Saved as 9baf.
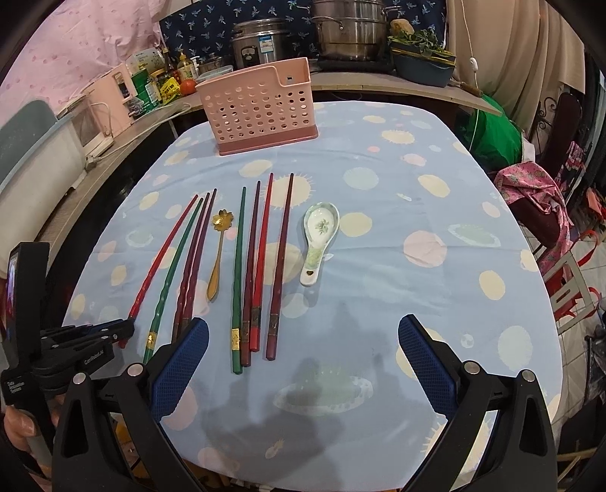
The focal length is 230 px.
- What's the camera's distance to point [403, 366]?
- approximately 6.3 inches
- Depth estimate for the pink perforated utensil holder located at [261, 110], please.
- approximately 12.8 inches
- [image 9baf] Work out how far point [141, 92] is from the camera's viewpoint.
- approximately 21.9 inches
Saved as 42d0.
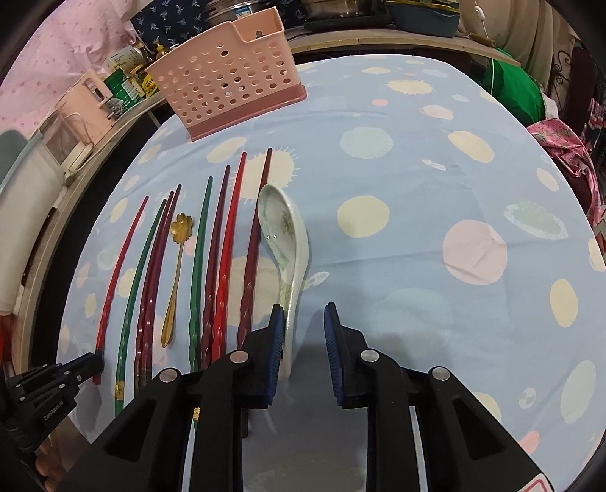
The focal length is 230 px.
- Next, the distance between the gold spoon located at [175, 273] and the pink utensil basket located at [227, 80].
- approximately 9.5 inches
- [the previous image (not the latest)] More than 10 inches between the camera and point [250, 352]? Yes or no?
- no
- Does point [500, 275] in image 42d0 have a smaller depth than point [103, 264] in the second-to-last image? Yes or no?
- yes
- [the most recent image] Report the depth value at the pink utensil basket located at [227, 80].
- approximately 8.9 inches
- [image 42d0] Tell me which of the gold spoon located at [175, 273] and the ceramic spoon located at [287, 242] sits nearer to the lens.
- the ceramic spoon
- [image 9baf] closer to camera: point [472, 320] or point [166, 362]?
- point [166, 362]
